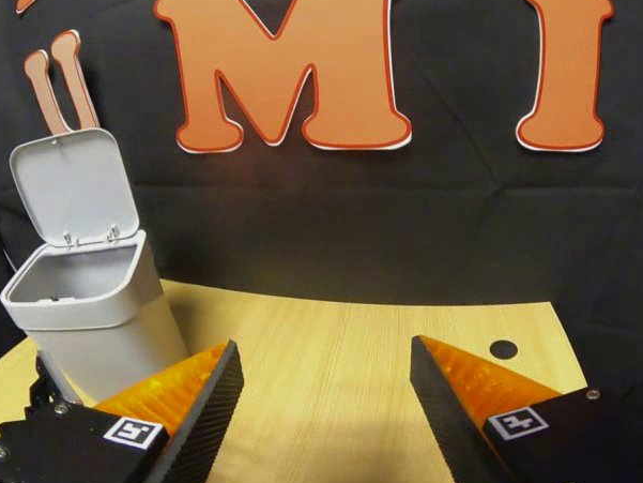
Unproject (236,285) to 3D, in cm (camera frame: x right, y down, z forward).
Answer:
(-17.2, 10.5, 69.3)

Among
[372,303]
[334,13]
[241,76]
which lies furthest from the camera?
[372,303]

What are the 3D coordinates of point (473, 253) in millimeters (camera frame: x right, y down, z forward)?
(253, 28, 537)

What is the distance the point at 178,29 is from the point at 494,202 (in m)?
0.55

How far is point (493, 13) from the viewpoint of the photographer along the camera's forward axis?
0.31 m

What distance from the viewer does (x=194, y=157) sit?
51.1 cm

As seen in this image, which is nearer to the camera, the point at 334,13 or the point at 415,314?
the point at 334,13

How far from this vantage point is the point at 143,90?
0.45 meters

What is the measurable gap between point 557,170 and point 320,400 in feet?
1.75

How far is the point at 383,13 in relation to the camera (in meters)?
0.33

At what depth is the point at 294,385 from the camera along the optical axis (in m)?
0.52

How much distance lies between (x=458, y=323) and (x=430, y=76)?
1.675ft

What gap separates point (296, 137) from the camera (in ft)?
1.51

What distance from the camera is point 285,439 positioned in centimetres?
41.9

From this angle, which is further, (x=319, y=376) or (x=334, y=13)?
(x=319, y=376)

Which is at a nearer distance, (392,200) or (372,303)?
(392,200)

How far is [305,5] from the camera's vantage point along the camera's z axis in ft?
1.10

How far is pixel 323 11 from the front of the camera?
0.34 meters

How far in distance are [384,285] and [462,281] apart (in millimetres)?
142

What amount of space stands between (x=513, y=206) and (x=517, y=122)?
14.7 centimetres

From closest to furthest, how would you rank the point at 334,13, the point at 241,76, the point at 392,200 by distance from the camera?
the point at 334,13
the point at 241,76
the point at 392,200

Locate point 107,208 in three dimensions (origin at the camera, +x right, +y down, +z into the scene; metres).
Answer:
(-0.319, -0.046, 0.442)

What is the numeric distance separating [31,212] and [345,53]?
21.02 inches
